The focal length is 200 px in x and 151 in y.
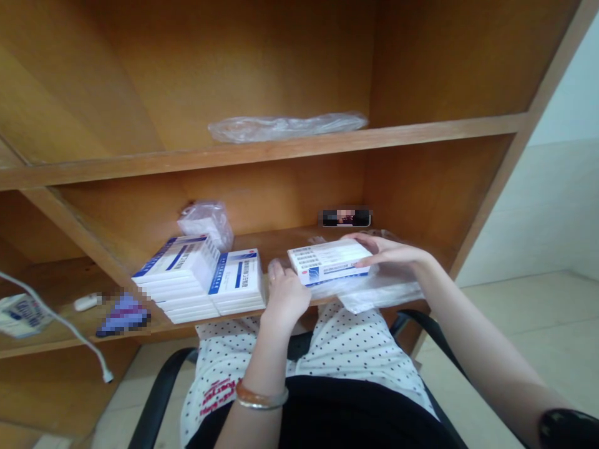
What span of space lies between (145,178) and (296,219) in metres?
0.423

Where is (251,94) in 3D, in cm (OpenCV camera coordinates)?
(-10.7, -37.7, 44.9)

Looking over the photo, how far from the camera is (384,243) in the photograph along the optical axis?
1.258 feet

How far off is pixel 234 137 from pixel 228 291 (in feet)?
1.022

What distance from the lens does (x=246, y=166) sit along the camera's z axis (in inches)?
21.36

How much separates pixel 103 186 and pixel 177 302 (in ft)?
0.799

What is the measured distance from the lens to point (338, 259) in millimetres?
367

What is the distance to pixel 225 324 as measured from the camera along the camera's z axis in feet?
1.589

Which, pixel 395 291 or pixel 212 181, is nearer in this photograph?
pixel 395 291

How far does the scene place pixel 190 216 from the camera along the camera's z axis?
45.2 cm

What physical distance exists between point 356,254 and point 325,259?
0.198ft

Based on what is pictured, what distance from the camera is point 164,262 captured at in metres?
0.299

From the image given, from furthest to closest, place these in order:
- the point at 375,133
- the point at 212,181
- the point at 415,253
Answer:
the point at 212,181
the point at 415,253
the point at 375,133

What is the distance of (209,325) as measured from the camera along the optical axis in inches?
18.86

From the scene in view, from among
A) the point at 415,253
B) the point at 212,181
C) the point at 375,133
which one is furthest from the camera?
the point at 212,181

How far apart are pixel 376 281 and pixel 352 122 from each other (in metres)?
0.358

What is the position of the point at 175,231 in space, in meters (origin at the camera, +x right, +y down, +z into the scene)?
(-0.270, 0.019, 0.427)

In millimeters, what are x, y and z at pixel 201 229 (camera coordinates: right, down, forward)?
(-230, 16, 463)

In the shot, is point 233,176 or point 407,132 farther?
point 233,176

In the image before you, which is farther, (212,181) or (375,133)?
(212,181)

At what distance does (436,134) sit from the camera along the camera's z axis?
23.2 centimetres

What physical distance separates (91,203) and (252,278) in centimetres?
25.6

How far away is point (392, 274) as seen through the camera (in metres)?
0.418
